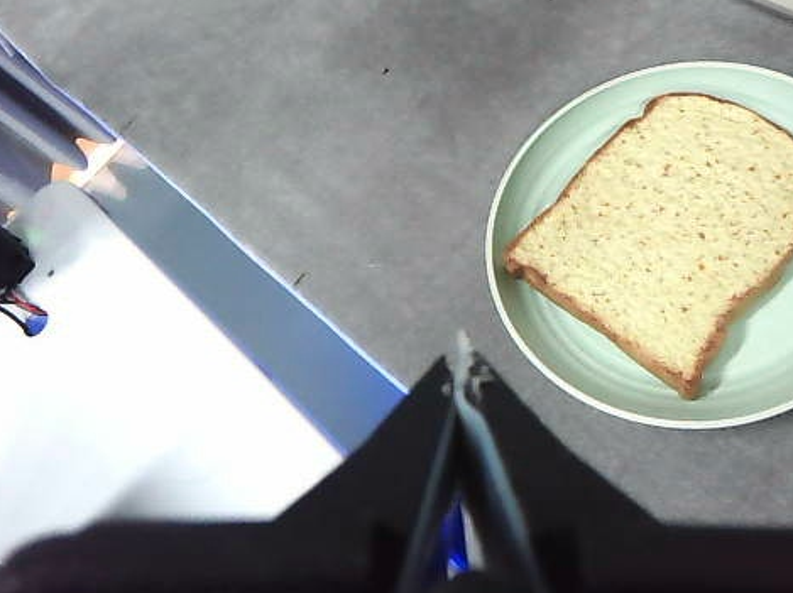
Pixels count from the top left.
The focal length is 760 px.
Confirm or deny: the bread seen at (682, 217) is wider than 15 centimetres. Nope
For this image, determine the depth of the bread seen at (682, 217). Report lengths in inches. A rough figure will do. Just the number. 15
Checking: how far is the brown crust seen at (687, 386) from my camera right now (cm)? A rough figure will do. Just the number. 35
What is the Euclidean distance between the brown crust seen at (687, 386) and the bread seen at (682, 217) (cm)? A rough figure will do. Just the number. 8
